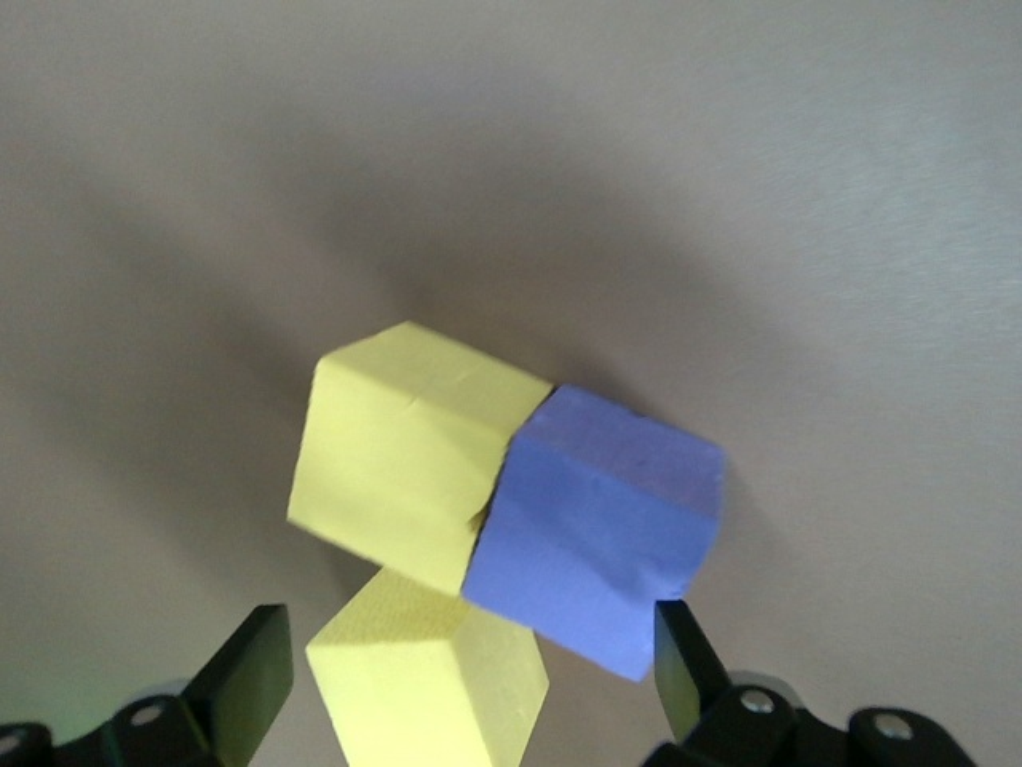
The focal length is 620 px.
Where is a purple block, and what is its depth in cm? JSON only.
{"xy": [604, 515], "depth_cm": 16.6}
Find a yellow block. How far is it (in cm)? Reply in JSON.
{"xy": [431, 679], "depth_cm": 19.8}
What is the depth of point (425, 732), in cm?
20.4
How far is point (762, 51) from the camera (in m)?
0.179
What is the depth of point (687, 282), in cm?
20.0
